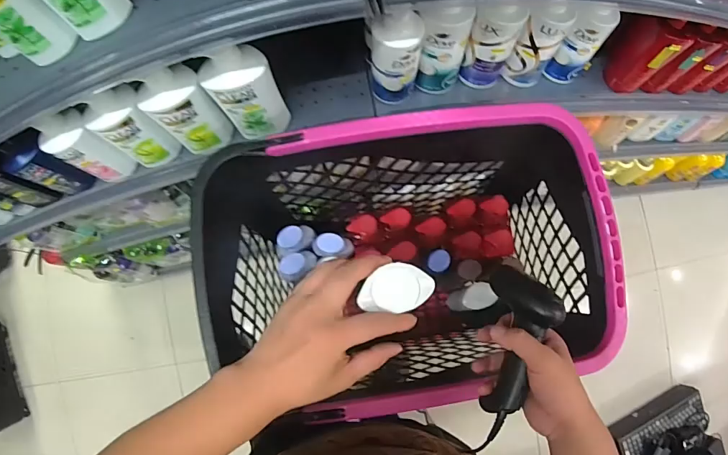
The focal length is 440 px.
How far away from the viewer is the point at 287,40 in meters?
0.662

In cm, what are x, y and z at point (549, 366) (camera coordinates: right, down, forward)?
(17.4, 12.7, 37.4)

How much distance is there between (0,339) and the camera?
4.494ft

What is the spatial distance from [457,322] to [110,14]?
852 millimetres

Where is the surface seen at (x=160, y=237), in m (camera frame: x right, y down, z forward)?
(-0.527, 0.012, 1.061)

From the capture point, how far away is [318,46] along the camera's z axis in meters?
0.672

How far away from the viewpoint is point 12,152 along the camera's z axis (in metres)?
0.493

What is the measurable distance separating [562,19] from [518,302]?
403mm

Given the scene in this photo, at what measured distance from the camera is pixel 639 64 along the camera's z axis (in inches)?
23.46

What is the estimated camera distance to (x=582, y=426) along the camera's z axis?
1.162 ft

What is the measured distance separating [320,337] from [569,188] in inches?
17.96

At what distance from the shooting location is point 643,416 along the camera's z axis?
1.251 meters

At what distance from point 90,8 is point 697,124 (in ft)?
4.131

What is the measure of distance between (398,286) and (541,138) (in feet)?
1.332

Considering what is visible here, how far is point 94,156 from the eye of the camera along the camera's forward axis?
585 mm

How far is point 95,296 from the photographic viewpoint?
1551 millimetres

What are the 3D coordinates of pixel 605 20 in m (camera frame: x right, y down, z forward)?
(0.338, -0.315, 0.522)

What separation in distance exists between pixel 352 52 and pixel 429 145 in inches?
7.76
